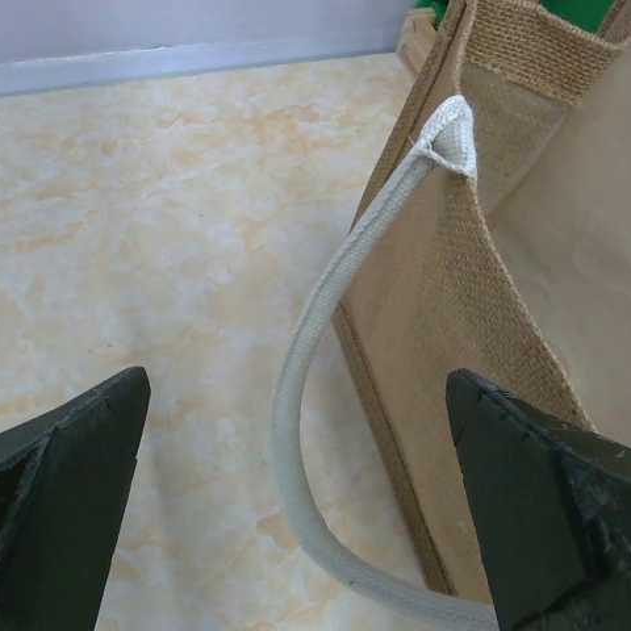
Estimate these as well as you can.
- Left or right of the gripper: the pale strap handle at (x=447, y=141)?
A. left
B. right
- B.
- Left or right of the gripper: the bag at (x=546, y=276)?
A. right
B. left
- A.
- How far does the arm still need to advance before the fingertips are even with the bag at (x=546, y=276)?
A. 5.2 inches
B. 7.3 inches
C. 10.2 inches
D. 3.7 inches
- B.
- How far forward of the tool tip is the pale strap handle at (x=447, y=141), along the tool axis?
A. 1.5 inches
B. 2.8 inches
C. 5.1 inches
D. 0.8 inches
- B.
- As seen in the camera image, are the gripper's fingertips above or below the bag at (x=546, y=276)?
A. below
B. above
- A.
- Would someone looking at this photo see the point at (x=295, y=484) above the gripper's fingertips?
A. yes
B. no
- B.
